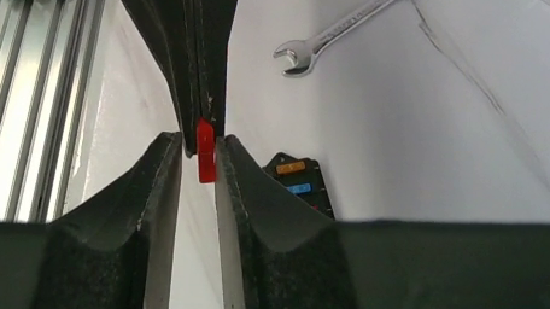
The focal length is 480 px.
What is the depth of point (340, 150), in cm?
36.1
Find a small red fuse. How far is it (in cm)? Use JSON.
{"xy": [206, 143], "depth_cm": 15.3}
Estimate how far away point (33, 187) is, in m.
0.360
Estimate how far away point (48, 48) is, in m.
0.414
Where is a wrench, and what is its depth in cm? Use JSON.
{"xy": [305, 52], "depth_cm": 39.2}
